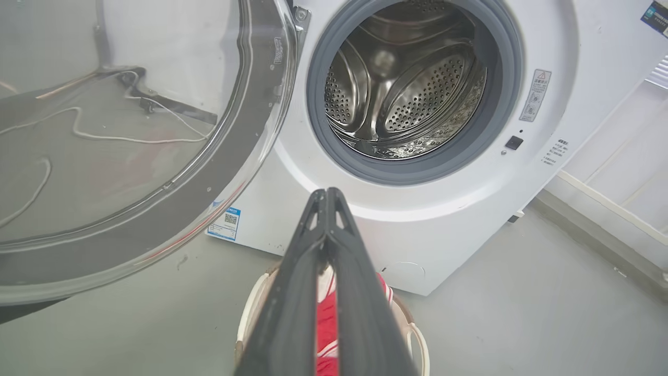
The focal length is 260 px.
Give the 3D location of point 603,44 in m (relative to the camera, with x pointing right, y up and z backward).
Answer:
(0.387, 0.192, -0.337)

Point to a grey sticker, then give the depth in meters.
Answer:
[535, 95], 0.400 meters

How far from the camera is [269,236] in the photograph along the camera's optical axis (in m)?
0.60

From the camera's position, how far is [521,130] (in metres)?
0.43

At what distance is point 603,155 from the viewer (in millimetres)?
1319

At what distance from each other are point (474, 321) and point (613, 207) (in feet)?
4.30

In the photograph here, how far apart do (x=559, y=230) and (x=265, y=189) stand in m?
1.66

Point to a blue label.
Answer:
(226, 223)

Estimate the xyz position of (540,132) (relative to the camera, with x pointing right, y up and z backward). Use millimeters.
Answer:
(357, 80, -425)

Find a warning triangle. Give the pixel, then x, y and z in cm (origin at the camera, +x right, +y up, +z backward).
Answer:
[541, 75], at (32.6, 16.1, -38.2)

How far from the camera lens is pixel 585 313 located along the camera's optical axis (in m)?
0.89

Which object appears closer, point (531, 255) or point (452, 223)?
point (452, 223)

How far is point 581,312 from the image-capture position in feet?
2.91

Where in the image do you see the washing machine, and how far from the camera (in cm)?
(432, 230), 54.9 cm

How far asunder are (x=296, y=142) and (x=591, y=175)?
178.5 cm

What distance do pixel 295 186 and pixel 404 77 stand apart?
0.46 meters

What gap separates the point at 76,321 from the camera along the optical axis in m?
0.43

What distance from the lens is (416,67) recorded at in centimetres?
68.2

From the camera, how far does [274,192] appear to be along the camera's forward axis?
523 millimetres

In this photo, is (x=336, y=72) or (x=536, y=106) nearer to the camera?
(x=536, y=106)

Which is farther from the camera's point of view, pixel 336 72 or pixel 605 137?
pixel 605 137
